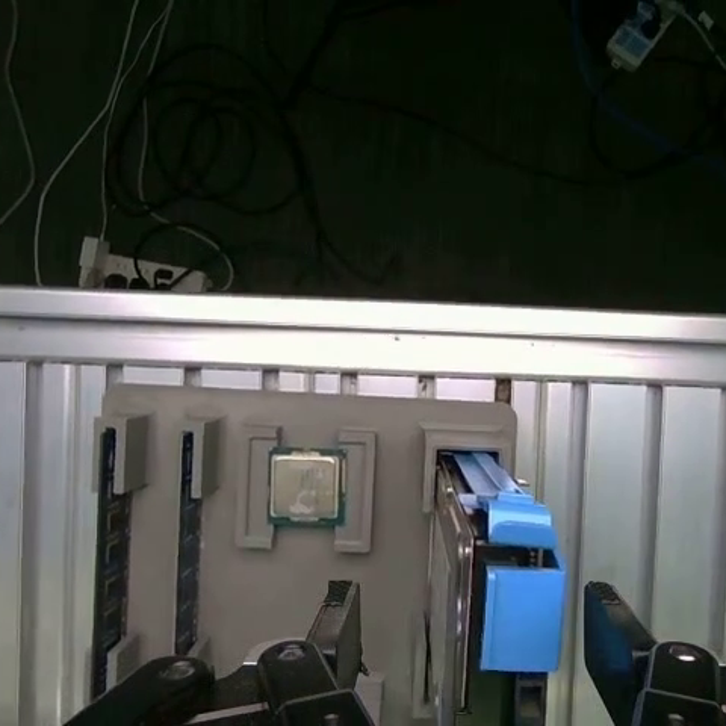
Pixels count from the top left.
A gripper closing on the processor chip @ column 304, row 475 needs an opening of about 3 cm.
